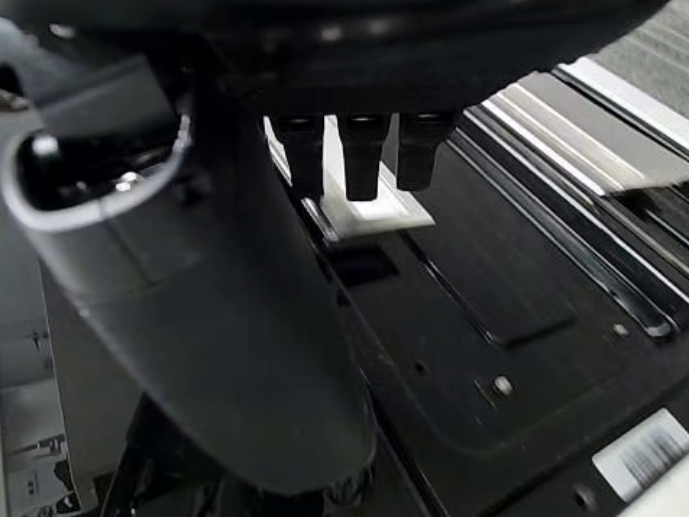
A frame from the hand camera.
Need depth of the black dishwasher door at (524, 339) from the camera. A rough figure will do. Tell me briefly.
It's roughly 8 inches from the lens.
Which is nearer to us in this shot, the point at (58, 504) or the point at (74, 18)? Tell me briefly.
The point at (74, 18) is nearer the lens.
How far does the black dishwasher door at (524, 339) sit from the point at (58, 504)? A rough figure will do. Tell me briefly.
I get 7 inches.
